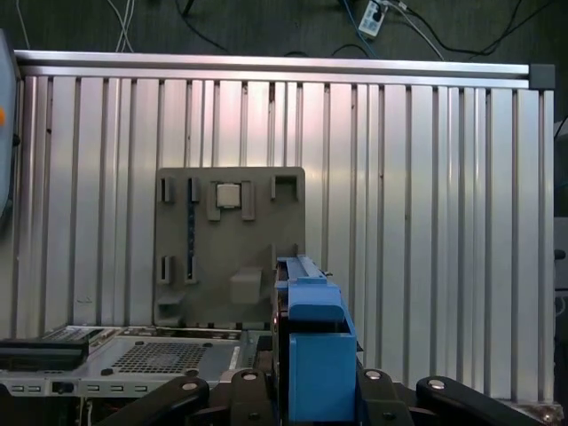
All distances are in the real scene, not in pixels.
- Please compute the straight-line distance between pixel (318, 264) and pixel (244, 265). Roughly is fine.
- 104 millimeters
- Estimate depth: pixel (161, 322). Roughly is fine.
- 460 millimeters
- If I'm looking through this camera, how far away is the blue carrier near (315, 347)? Roughly is fine.
- 110 millimeters
- Camera distance of pixel (500, 129)? Roughly is fine.
- 516 millimeters
- What is the distance between the camera and pixel (39, 204)? Roughly is fine.
- 498 millimeters
- Depth to pixel (318, 264), please. Roughly is fine.
- 502 millimeters
- Kindly provide the distance between pixel (161, 322) and the blue carrier near (315, 347). Roughly is fine.
- 400 millimeters
- At what distance from the camera does pixel (244, 265) appear? Roughly is fine.
- 494 millimeters
